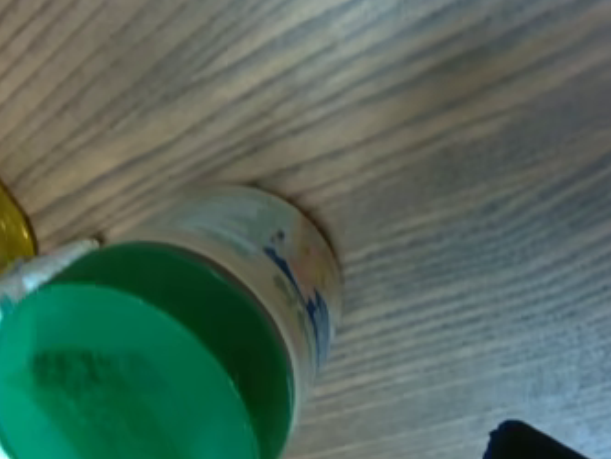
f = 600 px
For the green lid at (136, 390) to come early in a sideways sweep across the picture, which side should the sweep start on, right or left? left
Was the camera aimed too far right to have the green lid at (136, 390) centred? yes
